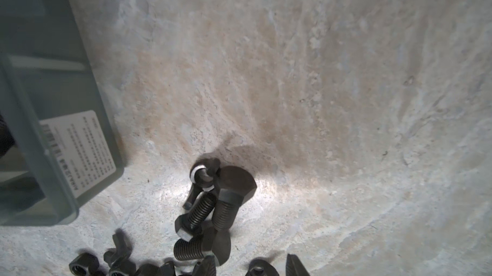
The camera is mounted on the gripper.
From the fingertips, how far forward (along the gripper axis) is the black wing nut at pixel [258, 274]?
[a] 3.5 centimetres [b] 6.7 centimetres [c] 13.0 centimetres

[a]

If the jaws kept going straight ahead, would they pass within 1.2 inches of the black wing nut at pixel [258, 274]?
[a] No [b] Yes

[a]

